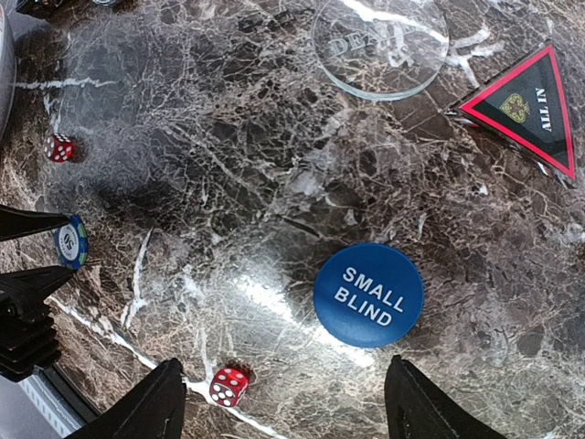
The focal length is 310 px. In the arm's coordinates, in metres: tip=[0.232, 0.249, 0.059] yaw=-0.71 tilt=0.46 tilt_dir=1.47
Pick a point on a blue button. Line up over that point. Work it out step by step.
Blue button: at (368, 299)
Where the gripper would land: (313, 323)
Offset right in the picture ~ 0.025 m
Offset up in the picture ~ 0.015 m
Picture right, in the arm's axes = (cos(yaw), sin(yaw)) = (cos(-0.71), sin(-0.71)) = (0.758, -0.652)
Picture up, in the arm's axes = (-sin(yaw), cos(yaw)) = (0.652, 0.758)
Move = offset right * picture right + offset up * picture up = 0.025 * (0.758, -0.652) + 0.015 * (0.652, 0.758) = (0.029, -0.005) m
Goal = tip + move = (0.232, 0.249) + (0.029, -0.005) = (0.261, 0.244) m
Distance to move = sqrt(0.029**2 + (-0.005)**2) = 0.029 m
Lined up to begin with (within 0.02 m)? 0.029 >= 0.02, so no
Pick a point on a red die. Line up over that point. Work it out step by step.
Red die: at (228, 389)
Where the gripper would land: (313, 323)
Offset right in the picture ~ -0.039 m
Offset up in the picture ~ -0.036 m
Picture right, in the arm's axes = (cos(yaw), sin(yaw)) = (cos(-0.71), sin(-0.71)) = (0.758, -0.652)
Picture up, in the arm's axes = (-sin(yaw), cos(yaw)) = (0.652, 0.758)
Move = offset right * picture right + offset up * picture up = -0.039 * (0.758, -0.652) + (-0.036) * (0.652, 0.758) = (-0.053, -0.002) m
Goal = tip + move = (0.232, 0.249) + (-0.053, -0.002) = (0.179, 0.247) m
Distance to move = sqrt((-0.053)**2 + (-0.002)**2) = 0.053 m
Lined up to begin with (within 0.02 m)? 0.053 >= 0.02, so no
